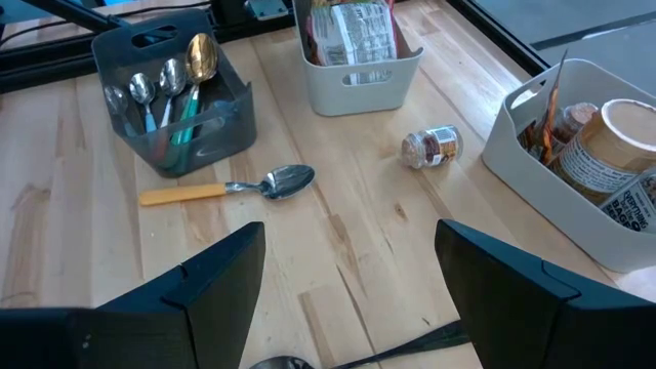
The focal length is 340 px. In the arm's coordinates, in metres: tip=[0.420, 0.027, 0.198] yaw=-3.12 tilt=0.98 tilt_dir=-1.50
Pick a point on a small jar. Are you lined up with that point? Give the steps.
Small jar: pixel (432, 147)
Going straight down, the gripper lands at: (356, 349)
Error right in the image ≈ 0.088 m
Error up in the image ≈ 0.188 m
Image right, in the arm's axes = (cos(yaw), sin(yaw)) = (cos(-3.12), sin(-3.12)) = (-1.000, -0.022)
Image up, in the arm's axes = (-sin(yaw), cos(yaw)) = (0.022, -1.000)
Move = error right × image right + error up × image up = 0.088 × (-1.000, -0.022) + 0.188 × (0.022, -1.000) = (-0.084, -0.190) m
Goal = tip + move = (0.420, 0.027) + (-0.084, -0.190) = (0.336, -0.163) m
Length of the move = √((-0.084)² + (-0.190)²) = 0.208 m
Lined up (within 0.02 m)? 0.208 ≥ 0.02, so no
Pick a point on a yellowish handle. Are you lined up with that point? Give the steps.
Yellowish handle: pixel (176, 194)
Going straight down, the gripper lands at: (356, 349)
Error right in the image ≈ -0.186 m
Error up in the image ≈ 0.149 m
Image right, in the arm's axes = (cos(yaw), sin(yaw)) = (cos(-3.12), sin(-3.12)) = (-1.000, -0.022)
Image up, in the arm's axes = (-sin(yaw), cos(yaw)) = (0.022, -1.000)
Move = error right × image right + error up × image up = -0.186 × (-1.000, -0.022) + 0.149 × (0.022, -1.000) = (0.189, -0.145) m
Goal = tip + move = (0.420, 0.027) + (0.189, -0.145) = (0.609, -0.118) m
Length of the move = √(0.189² + (-0.145)²) = 0.238 m
Lined up (within 0.02 m)? 0.238 ≥ 0.02, so no
